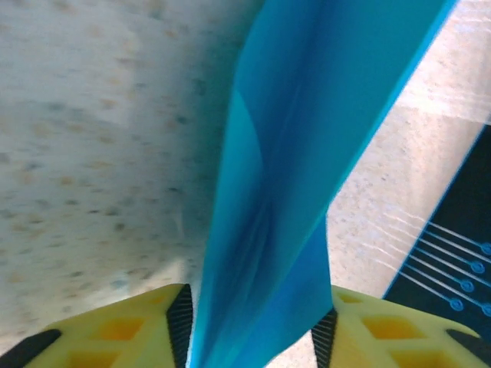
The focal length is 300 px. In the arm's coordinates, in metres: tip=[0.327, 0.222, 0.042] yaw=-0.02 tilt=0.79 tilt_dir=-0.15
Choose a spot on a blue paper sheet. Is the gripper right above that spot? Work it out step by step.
Blue paper sheet: at (268, 274)
Going straight down, the gripper lands at: (251, 298)
Error right in the picture ≈ 0.004 m
Error up in the picture ≈ 0.010 m
Picture right, in the arm's axes = (cos(yaw), sin(yaw)) = (cos(-0.02), sin(-0.02)) = (1.000, -0.020)
Picture up, in the arm's axes = (-sin(yaw), cos(yaw)) = (0.020, 1.000)
Move = error right × picture right + error up × picture up = 0.004 × (1.000, -0.020) + 0.010 × (0.020, 1.000) = (0.004, 0.010) m
Goal = tip + move = (0.327, 0.222) + (0.004, 0.010) = (0.331, 0.232) m
Distance to move = √(0.004² + 0.010²) = 0.011 m
Lined up (within 0.02 m)? 0.011 < 0.02, so yes
